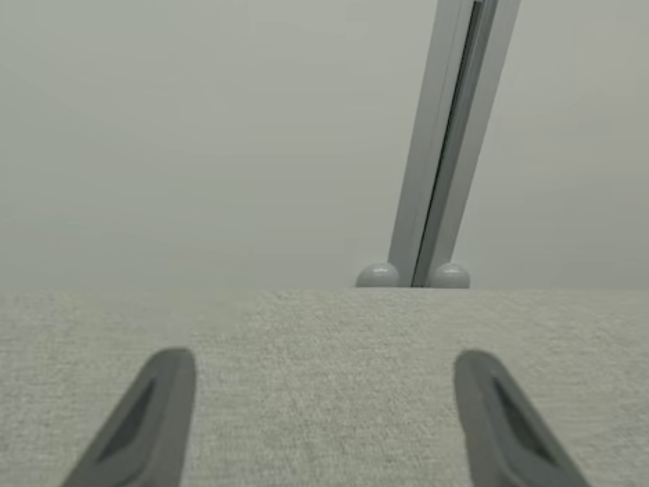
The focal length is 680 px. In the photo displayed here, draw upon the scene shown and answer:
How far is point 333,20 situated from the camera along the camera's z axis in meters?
0.516

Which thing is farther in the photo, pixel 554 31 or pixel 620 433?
pixel 554 31

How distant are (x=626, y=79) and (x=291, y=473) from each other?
534mm

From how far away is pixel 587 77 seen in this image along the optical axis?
581mm

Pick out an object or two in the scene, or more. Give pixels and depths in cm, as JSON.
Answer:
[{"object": "grey upright post", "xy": [458, 65], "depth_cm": 55.8}]

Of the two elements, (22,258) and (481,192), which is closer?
(22,258)

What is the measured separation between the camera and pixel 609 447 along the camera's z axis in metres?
0.192

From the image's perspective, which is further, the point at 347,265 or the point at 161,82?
the point at 347,265

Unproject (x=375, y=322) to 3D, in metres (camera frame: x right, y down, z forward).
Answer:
(0.020, 0.031, 0.261)

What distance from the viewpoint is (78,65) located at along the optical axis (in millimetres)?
495

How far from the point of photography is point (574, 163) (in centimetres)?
61.3

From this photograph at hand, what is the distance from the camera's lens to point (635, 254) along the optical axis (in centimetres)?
66.8

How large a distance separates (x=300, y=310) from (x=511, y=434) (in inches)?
7.26

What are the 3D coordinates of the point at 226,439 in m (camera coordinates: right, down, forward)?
(-0.026, 0.053, 0.181)

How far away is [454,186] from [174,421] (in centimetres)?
53.4

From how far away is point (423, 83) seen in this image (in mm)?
551

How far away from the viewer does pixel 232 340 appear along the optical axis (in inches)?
9.31

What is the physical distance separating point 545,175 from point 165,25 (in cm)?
34.3
